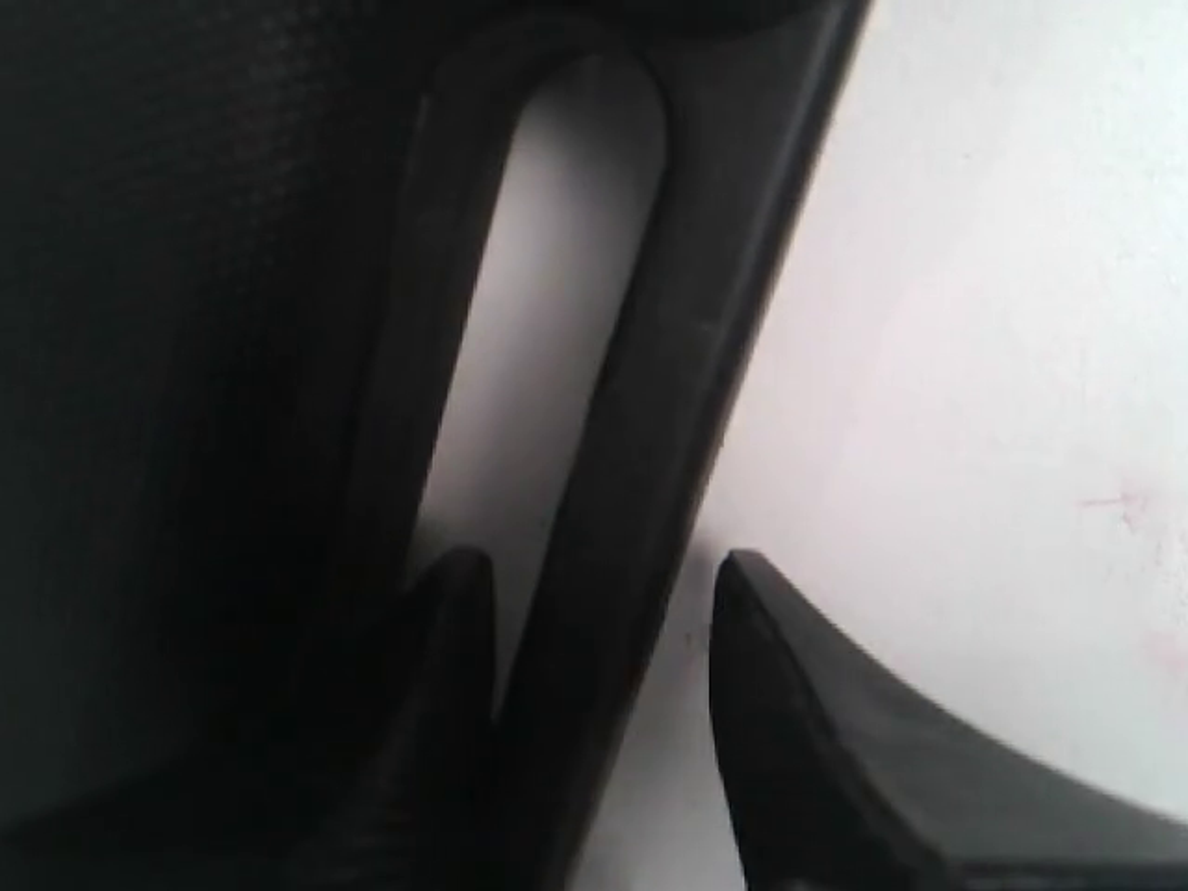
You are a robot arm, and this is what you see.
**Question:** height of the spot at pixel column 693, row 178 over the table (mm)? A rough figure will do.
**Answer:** 38

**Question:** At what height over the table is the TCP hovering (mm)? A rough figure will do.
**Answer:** 17

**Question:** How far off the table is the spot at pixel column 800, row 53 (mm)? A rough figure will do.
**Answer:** 39

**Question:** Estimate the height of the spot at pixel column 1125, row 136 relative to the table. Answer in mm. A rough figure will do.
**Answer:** 0

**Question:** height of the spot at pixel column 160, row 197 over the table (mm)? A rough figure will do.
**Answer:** 51

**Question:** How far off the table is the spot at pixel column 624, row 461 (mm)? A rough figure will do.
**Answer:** 37

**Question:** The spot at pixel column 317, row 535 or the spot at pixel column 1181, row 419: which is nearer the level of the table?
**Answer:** spot at pixel column 1181, row 419

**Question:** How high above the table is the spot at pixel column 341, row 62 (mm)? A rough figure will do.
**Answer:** 47

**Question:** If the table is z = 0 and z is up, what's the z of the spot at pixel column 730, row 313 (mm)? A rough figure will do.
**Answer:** 38

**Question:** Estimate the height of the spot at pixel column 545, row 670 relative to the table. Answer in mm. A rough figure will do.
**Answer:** 35

